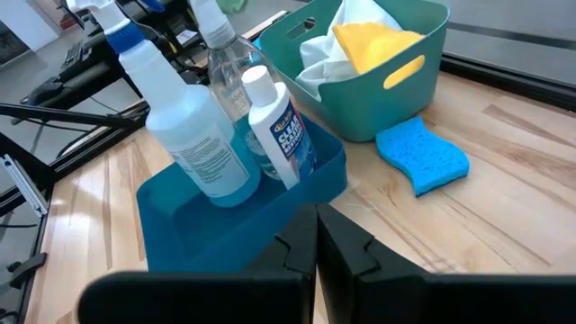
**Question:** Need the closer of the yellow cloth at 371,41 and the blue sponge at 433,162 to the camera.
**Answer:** The blue sponge is nearer.

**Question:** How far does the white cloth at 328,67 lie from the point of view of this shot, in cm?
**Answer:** Somewhere near 42.8 cm.

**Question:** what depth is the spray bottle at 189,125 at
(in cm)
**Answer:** Looks like 32.4 cm.

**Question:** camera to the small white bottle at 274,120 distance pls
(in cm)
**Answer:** I'd estimate 28.3 cm.

